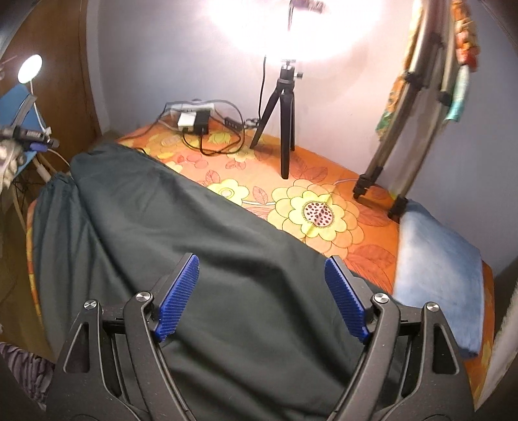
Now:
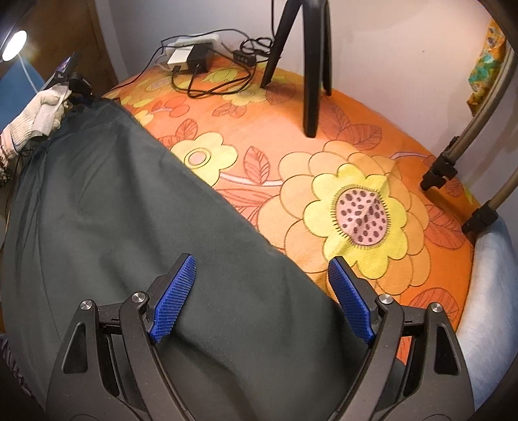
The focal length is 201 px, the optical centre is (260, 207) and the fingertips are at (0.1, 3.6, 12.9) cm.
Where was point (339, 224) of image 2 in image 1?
[306, 219]
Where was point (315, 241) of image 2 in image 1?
[296, 227]
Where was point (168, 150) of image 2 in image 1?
[207, 188]
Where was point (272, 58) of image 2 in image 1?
[259, 130]
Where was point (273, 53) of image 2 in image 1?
[260, 127]
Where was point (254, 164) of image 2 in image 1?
[259, 195]
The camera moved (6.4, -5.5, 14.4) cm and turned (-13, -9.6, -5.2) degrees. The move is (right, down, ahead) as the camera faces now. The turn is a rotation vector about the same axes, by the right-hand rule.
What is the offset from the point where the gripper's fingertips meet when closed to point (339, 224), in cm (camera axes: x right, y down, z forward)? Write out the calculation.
Match in image 1: (306, 219)
Lens distortion: small
Corrected for the turn = (306, 219) rotated by (13, 9.6, 5.2) degrees = (345, 178)
Disparity in y = 178 - 224 = -46 px
Pixels from centre = 178 - 207 = -29 px
Depth = (focal length * move down - pixels from centre * move ahead) / disparity = (201 * (-5.5) - (-29) * 14.4) / (-46) = (-1105.5 - (-417.6)) / (-46) = -687.9 / (-46) = 15.0 cm
Right of the camera ≈ 6.3 cm
Down from the camera ≈ 1.4 cm
Offset = (right, down, depth) - fingertips = (6.3, 1.4, 15.0) - (0.1, 3.6, 12.9) = (6.2, -2.2, 2.1) cm
If I closed now, would that point be between the fingertips? no
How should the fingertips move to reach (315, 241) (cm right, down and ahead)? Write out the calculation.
Match in image 1: (296, 227)
Lens distortion: small
Corrected for the turn = (296, 227) rotated by (13, 9.6, 5.2) degrees = (332, 186)
Disparity in y = 186 - 241 = -55 px
Pixels from centre = 186 - 207 = -21 px
Depth = (focal length * move down - pixels from centre * move ahead) / disparity = (201 * (-5.5) - (-21) * 14.4) / (-55) = (-1105.5 - (-302.4)) / (-55) = -803.1 / (-55) = 14.6 cm
Right of the camera ≈ 4.2 cm
Down from the camera ≈ 2.6 cm
Offset = (right, down, depth) - fingertips = (4.2, 2.6, 14.6) - (0.1, 3.6, 12.9) = (4.1, -1.0, 1.7) cm
If I closed now, would that point be between the fingertips? no
